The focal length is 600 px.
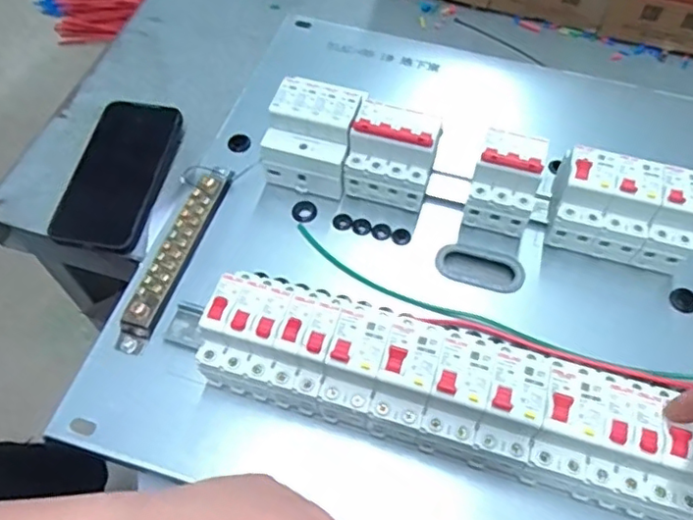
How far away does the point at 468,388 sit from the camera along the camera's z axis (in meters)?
0.39

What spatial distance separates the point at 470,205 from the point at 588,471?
231mm

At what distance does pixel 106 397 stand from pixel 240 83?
1.184ft

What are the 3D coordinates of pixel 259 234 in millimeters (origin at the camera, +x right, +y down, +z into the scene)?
(-78, -23, 542)

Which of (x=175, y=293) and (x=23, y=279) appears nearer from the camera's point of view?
(x=175, y=293)

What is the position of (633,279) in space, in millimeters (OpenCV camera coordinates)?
(249, 17, 521)

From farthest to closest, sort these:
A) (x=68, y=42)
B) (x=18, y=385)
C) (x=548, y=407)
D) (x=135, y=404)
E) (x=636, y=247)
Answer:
(x=68, y=42), (x=18, y=385), (x=636, y=247), (x=135, y=404), (x=548, y=407)

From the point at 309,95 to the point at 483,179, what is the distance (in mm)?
168

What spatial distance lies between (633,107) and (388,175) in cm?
31.2

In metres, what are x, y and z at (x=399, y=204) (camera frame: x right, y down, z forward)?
(0.048, -0.050, 0.540)

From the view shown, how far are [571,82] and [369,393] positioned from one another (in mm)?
448

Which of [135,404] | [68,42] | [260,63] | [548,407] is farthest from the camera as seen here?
[68,42]

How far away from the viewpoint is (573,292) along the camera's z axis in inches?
20.78

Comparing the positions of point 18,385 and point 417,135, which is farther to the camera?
point 18,385

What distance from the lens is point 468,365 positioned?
39.5 centimetres

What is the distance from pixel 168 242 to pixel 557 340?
1.132ft

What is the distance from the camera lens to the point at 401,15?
0.74 metres

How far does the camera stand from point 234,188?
562mm

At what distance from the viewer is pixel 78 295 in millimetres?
680

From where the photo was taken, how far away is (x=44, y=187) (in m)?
0.58

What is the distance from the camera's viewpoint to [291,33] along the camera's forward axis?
0.70 metres

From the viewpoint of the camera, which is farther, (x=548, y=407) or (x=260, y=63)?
(x=260, y=63)

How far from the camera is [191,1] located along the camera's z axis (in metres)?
0.75
